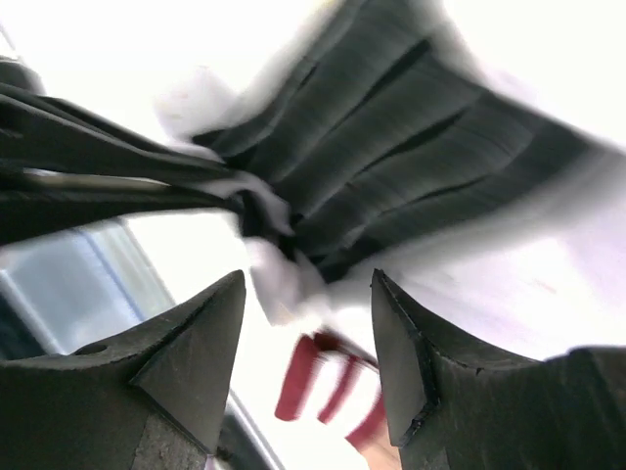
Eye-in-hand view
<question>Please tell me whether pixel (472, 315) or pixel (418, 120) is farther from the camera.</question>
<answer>pixel (472, 315)</answer>
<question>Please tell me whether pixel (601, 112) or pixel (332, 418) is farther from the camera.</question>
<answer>pixel (332, 418)</answer>
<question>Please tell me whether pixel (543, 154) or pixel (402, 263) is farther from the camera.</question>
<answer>pixel (402, 263)</answer>
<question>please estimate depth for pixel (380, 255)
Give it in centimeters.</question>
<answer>approximately 14.8 cm</answer>
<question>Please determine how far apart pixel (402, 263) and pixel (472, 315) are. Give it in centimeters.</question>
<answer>approximately 3.1 cm</answer>
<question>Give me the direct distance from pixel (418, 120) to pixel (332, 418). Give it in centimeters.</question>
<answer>approximately 16.6 cm</answer>
